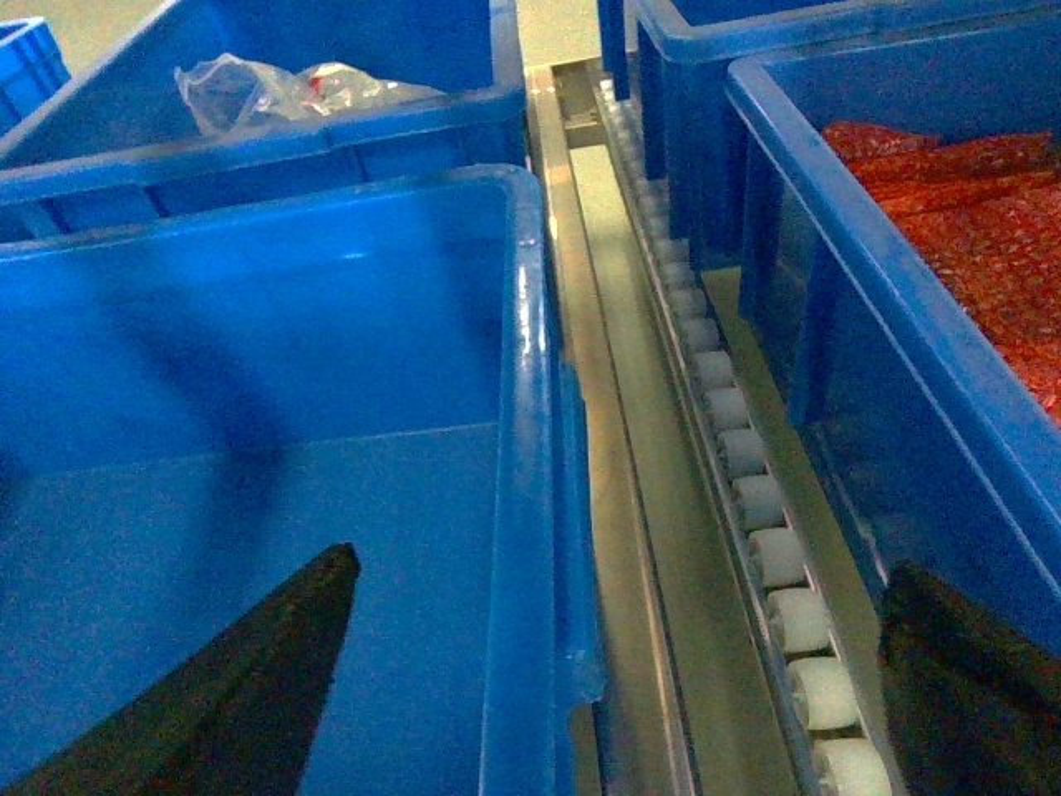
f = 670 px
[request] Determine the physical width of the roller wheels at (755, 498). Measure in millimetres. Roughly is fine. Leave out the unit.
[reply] 25
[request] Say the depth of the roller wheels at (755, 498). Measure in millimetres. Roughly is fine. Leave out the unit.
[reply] 369
